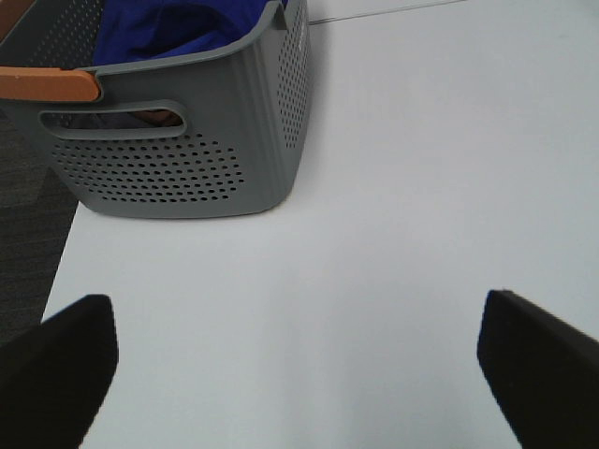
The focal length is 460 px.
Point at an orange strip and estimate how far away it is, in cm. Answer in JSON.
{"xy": [38, 84], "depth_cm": 33.3}
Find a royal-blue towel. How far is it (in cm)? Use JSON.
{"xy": [140, 30], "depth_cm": 52.9}
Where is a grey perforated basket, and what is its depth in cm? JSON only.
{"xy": [240, 95], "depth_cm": 34.9}
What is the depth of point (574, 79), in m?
0.54
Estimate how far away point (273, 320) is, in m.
0.39
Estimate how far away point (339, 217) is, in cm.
45.4
